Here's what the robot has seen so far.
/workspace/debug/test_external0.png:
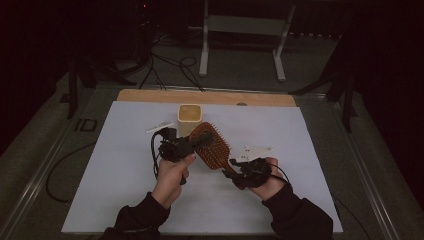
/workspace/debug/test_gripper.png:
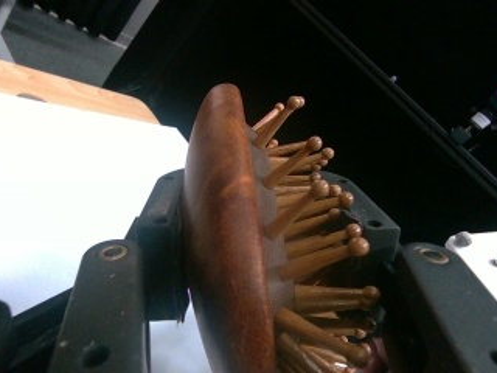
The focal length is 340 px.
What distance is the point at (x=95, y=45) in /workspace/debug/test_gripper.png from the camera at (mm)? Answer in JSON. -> {"value_mm": 2103}
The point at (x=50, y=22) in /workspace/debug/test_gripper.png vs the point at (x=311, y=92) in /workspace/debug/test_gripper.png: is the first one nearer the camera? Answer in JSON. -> {"value": false}
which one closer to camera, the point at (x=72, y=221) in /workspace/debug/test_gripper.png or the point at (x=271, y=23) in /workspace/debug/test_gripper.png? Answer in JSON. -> {"value": "point at (x=72, y=221) in /workspace/debug/test_gripper.png"}
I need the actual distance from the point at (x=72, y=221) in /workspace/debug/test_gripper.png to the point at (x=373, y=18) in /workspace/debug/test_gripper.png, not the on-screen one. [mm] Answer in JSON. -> {"value_mm": 1093}
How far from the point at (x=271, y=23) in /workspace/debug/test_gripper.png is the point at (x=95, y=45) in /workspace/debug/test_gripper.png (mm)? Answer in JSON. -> {"value_mm": 1435}
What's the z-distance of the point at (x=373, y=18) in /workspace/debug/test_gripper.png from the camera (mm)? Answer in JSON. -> {"value_mm": 1064}
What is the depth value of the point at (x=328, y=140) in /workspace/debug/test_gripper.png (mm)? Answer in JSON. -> {"value_mm": 1136}
